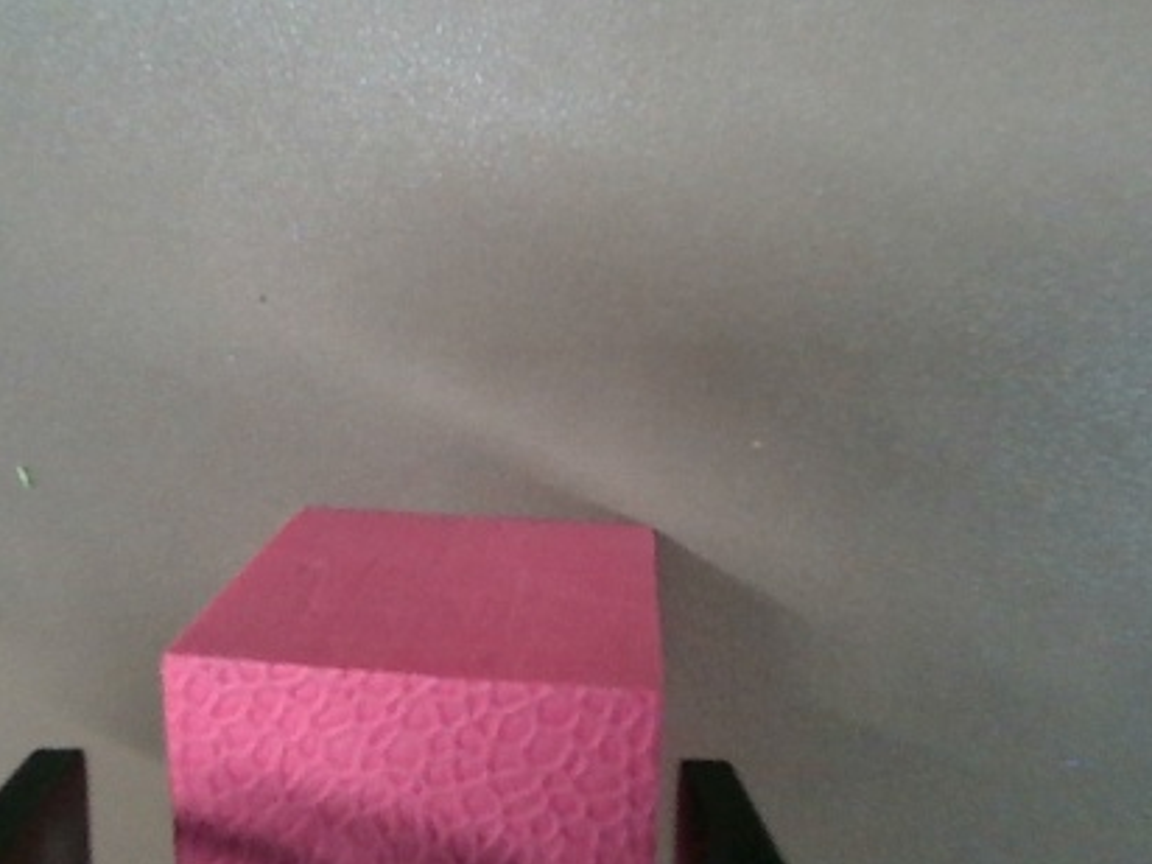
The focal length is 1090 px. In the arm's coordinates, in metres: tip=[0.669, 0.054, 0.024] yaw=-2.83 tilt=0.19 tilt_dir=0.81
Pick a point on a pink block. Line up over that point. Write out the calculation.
Pink block: at (415, 706)
Going straight down, the gripper lands at: (382, 821)
Gap right in the image ≈ 0.013 m
Gap up in the image ≈ 0.034 m
Image right, in the arm's axes = (cos(yaw), sin(yaw)) = (cos(-2.83), sin(-2.83)) = (-0.952, -0.307)
Image up, in the arm's axes = (-sin(yaw), cos(yaw)) = (0.307, -0.952)
Move = gap right × image right + gap up × image up = 0.013 × (-0.952, -0.307) + 0.034 × (0.307, -0.952) = (-0.002, -0.036) m
New position = tip + move = (0.669, 0.054) + (-0.002, -0.036) = (0.667, 0.018) m
Length of the move = √((-0.002)² + (-0.036)²) = 0.036 m
Lined up to begin with (within 0.02 m)? 0.036 ≥ 0.02, so no
